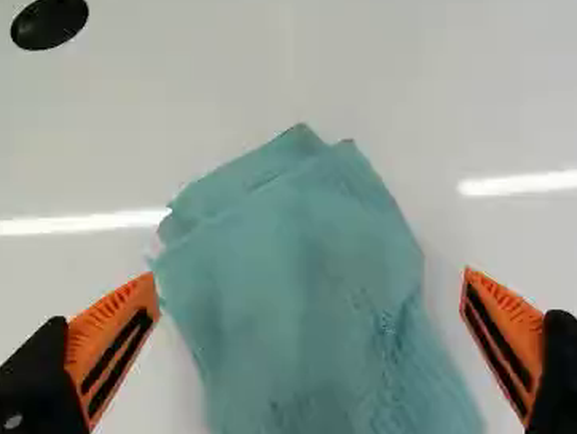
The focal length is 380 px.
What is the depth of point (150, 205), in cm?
31.8
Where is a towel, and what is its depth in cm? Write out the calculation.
Location: (310, 356)
Edge pixels: (202, 387), (425, 305)
Apparent size = √((425 - 202)² + (387 - 305)²) = 238 px
Physical size ≈ 15.9 cm
Distance = focal length · physical size / apparent size = 380 · 15.9 / 238 = 25.4 cm
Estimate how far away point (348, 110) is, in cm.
35.2
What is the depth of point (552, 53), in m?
0.367
